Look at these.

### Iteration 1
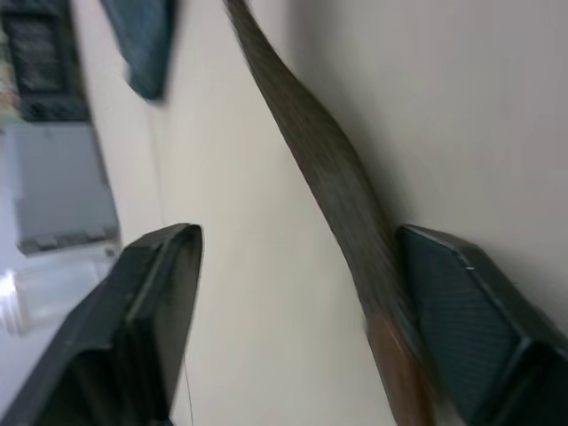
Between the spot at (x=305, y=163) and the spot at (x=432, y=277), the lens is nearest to the spot at (x=432, y=277).
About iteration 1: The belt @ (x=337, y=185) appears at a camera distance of 8.9 centimeters.

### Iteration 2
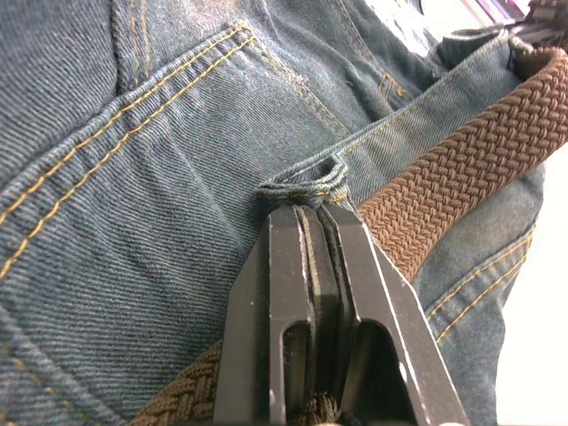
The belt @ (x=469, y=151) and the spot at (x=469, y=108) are 2.9 centimeters apart.
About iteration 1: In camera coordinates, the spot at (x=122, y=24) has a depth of 24.5 centimeters.

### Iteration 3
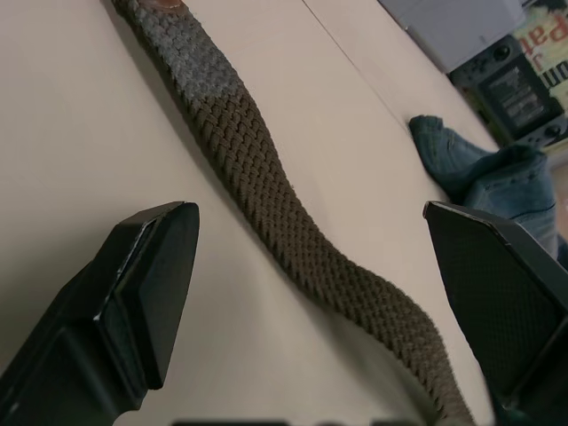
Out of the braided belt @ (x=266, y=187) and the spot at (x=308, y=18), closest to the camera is the braided belt @ (x=266, y=187).
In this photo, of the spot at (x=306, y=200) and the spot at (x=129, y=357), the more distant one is the spot at (x=306, y=200).
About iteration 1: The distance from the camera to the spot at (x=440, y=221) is 8.9 centimeters.

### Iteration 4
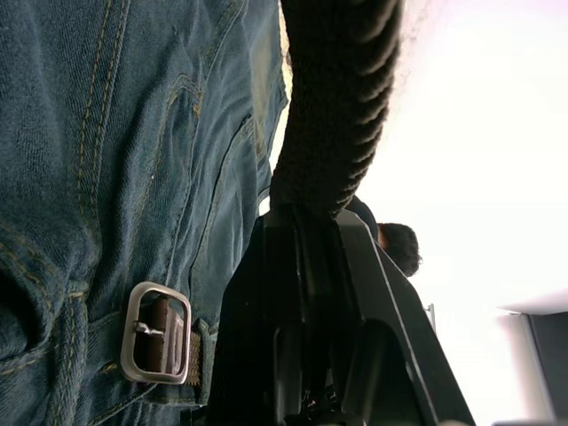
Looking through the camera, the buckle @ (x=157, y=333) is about 15.0 centimeters away.
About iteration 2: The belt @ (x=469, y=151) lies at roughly 11.2 centimeters from the camera.
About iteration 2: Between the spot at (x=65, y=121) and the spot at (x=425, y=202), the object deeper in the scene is the spot at (x=425, y=202).
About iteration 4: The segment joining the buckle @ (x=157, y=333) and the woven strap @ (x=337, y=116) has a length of 12.8 centimeters.
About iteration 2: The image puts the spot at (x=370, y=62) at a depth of 15.9 centimeters.
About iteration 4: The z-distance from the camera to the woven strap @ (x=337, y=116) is 6.3 centimeters.
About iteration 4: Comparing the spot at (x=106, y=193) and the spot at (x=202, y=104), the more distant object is the spot at (x=202, y=104).
